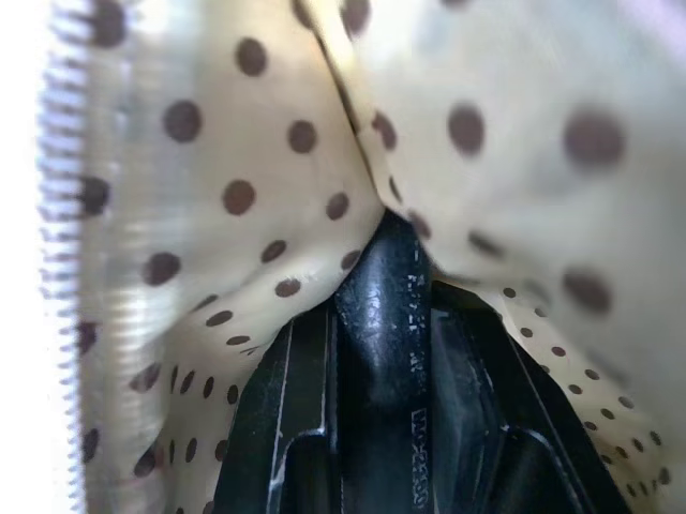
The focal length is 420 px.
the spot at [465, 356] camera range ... 2.7 inches
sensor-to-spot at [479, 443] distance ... 2.4 inches
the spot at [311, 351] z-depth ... 2.8 inches
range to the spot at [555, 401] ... 2.4 inches
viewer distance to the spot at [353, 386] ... 3.1 inches
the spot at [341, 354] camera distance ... 3.1 inches
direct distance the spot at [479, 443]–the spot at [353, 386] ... 1.0 inches
